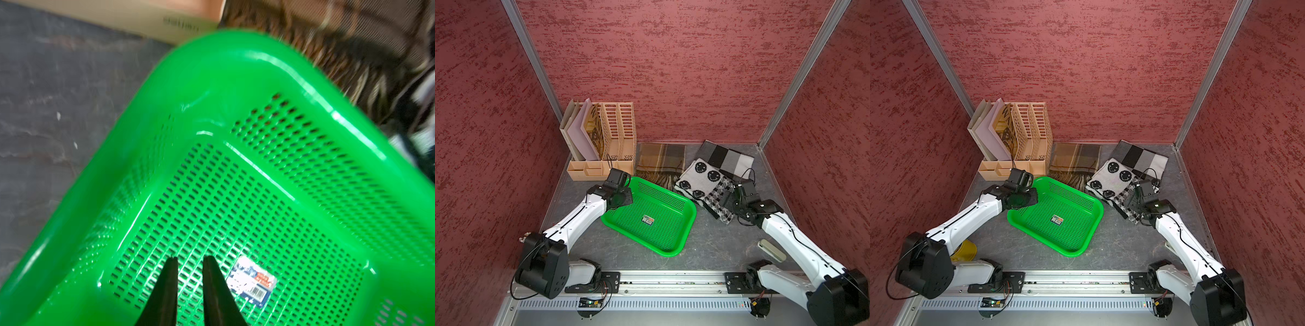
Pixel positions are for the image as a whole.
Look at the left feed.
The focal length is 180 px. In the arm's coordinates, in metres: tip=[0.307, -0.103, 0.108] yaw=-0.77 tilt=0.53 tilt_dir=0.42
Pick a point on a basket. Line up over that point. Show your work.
Basket: at (242, 53)
Going straight down, the gripper lands at: (171, 216)
Gap right in the picture ~ 0.027 m
Gap up in the picture ~ 0.104 m
Picture right, in the arm's axes = (cos(yaw), sin(yaw)) = (cos(-0.77), sin(-0.77)) = (0.718, -0.696)
Picture up, in the arm's axes = (-sin(yaw), cos(yaw)) = (0.696, 0.718)
Move = gap right * picture right + gap up * picture up = 0.027 * (0.718, -0.696) + 0.104 * (0.696, 0.718) = (0.092, 0.056) m
Target = tip + move = (0.307, -0.103) + (0.092, 0.056) = (0.399, -0.047) m
Length of the move = sqrt(0.092**2 + 0.056**2) = 0.108 m
Lined up to begin with (within 0.02 m)? 0.108 >= 0.02, so no
